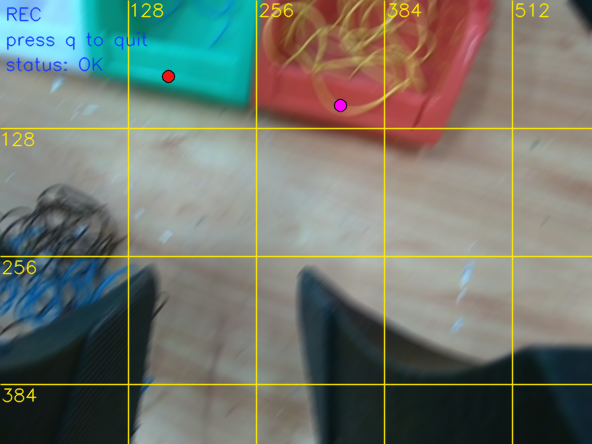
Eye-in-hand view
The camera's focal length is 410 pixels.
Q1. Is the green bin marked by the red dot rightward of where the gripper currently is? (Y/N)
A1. N

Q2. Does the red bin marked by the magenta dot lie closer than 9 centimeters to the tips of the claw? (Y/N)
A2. N

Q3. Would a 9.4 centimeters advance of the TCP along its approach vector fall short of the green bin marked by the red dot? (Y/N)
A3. Y

